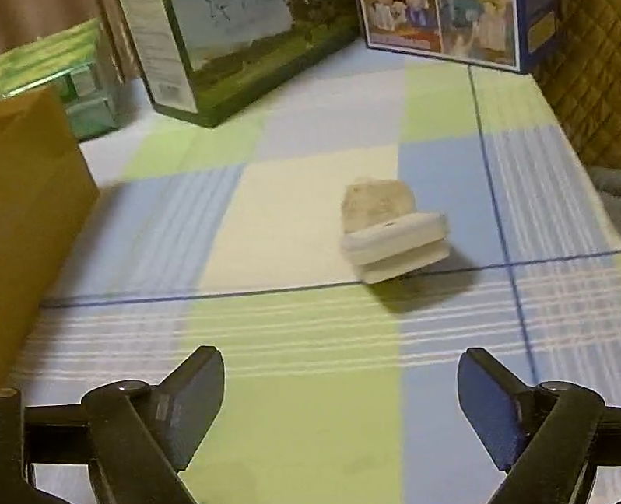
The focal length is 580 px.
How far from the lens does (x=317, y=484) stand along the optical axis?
285 millimetres

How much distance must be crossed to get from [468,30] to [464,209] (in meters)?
0.269

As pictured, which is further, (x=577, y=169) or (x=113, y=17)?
(x=113, y=17)

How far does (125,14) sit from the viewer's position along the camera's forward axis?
1.992 ft

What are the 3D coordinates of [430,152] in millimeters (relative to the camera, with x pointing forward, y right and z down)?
(499, 105, -87)

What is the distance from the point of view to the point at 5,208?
413 millimetres

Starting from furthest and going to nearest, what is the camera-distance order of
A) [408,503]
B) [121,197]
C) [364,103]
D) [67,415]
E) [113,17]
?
[113,17] > [364,103] > [121,197] > [408,503] > [67,415]

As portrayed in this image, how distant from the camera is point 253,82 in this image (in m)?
0.646

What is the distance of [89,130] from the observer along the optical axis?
67.3cm

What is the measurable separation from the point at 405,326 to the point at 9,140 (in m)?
0.338

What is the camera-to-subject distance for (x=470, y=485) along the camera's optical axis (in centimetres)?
26.4

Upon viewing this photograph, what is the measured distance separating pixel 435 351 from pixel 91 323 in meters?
0.256

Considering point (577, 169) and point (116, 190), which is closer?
point (577, 169)

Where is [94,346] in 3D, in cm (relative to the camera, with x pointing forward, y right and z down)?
(40.3, -15.8, 7.0)

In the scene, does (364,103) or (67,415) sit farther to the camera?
(364,103)

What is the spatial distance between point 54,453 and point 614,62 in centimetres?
75.6

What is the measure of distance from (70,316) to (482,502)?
1.087 ft

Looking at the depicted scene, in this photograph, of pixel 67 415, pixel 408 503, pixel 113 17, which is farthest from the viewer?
pixel 113 17

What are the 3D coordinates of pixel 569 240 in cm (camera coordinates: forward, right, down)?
(37.8, 18.0, -0.6)

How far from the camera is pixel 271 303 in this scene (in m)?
0.399

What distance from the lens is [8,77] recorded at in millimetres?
665

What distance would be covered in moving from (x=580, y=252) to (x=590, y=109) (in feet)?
1.352

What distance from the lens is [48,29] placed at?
1582 mm
